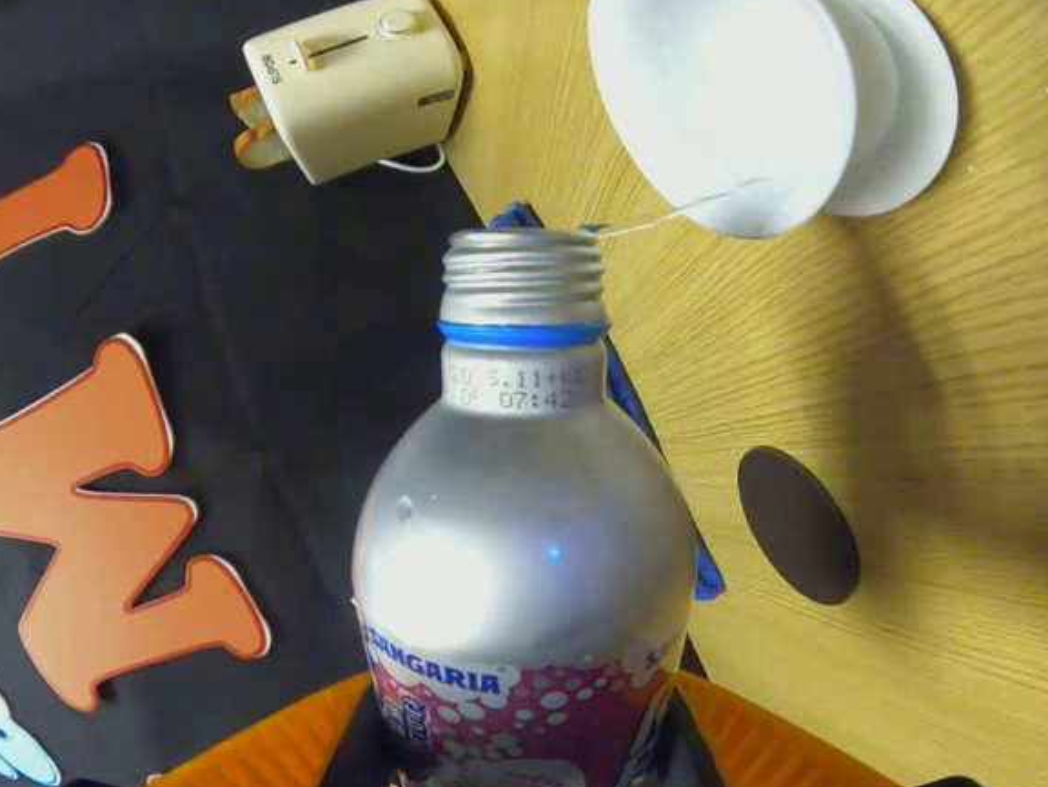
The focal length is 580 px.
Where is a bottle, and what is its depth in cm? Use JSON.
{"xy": [524, 555], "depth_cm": 8.4}
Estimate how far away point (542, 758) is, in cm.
9.3
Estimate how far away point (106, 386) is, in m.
0.51
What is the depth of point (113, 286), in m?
0.49
